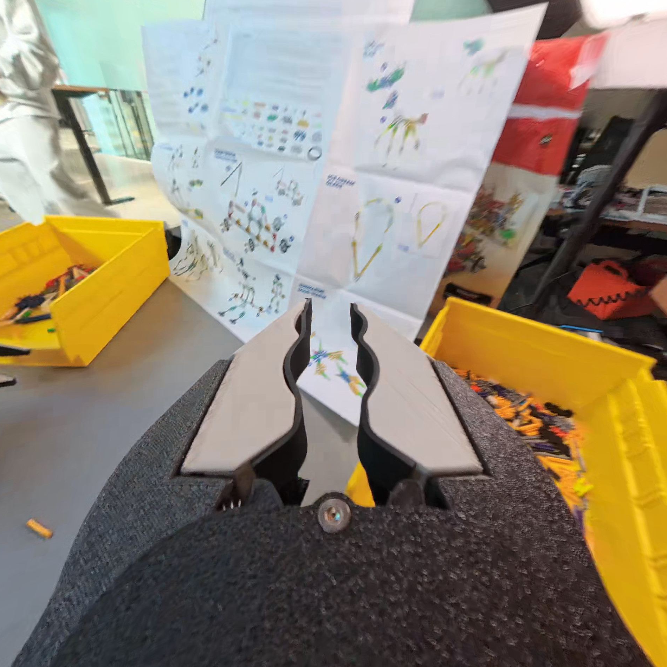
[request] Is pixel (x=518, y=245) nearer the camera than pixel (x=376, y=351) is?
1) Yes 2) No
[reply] 2) No
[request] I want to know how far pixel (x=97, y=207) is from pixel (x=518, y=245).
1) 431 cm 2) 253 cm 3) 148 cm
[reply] 3) 148 cm
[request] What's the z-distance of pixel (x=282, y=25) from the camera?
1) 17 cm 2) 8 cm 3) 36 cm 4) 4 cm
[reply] 3) 36 cm
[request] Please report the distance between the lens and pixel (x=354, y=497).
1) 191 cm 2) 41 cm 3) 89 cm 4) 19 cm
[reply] 4) 19 cm
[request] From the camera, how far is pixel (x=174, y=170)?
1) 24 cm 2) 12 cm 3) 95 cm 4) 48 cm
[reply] 4) 48 cm
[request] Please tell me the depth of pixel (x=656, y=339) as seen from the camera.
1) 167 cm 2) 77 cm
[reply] 1) 167 cm
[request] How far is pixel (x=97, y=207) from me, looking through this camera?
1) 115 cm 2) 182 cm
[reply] 1) 115 cm
